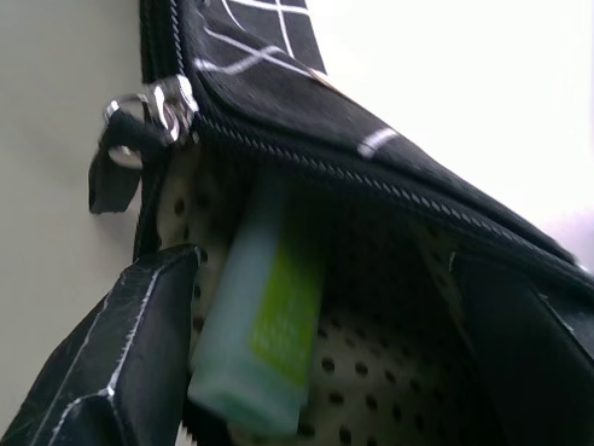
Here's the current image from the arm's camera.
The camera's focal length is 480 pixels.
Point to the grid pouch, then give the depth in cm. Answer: <271, 51>, 11 centimeters
